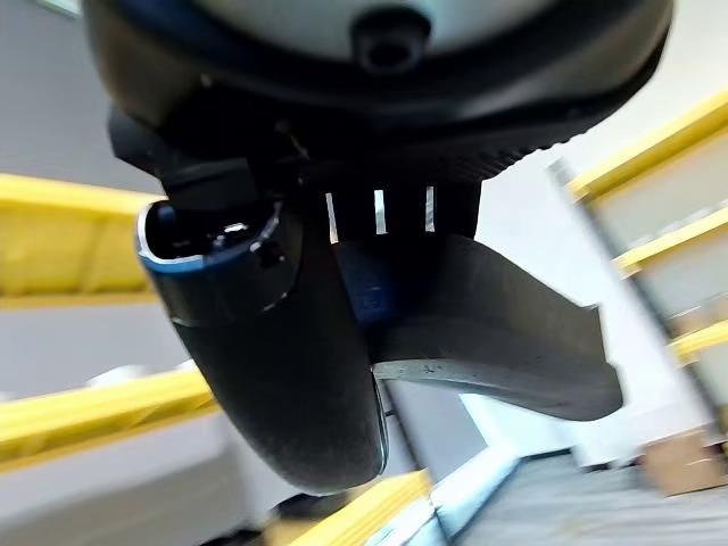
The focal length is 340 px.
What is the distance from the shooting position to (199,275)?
2.57 inches

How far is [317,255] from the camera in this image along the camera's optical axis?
7.8cm

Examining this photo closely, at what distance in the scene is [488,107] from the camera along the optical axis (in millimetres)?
54

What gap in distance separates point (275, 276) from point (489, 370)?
0.09 meters

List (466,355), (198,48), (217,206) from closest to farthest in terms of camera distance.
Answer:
(198,48), (217,206), (466,355)

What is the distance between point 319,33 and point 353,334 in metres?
0.07

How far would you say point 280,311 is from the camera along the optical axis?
74mm

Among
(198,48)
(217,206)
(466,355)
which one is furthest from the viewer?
(466,355)

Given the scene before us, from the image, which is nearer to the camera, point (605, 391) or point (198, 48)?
point (198, 48)

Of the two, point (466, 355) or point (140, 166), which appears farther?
point (466, 355)

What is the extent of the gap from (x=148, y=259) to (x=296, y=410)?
5.1 centimetres

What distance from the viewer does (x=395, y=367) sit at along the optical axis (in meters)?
0.12

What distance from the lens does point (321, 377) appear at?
0.290ft

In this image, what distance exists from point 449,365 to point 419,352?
0.01 meters

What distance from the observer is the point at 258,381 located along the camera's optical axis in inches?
3.26

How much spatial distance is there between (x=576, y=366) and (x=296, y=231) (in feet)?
0.43

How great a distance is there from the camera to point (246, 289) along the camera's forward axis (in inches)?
2.72

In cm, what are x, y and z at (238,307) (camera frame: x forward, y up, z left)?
(7.0, -0.5, 2.5)

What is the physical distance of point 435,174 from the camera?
0.08 meters

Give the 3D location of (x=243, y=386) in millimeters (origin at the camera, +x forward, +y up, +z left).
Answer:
(83, -24, 28)

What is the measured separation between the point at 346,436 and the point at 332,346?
0.103 ft

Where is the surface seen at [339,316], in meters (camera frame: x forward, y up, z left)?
(0.087, -0.008, 0.006)

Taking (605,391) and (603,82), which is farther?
(605,391)
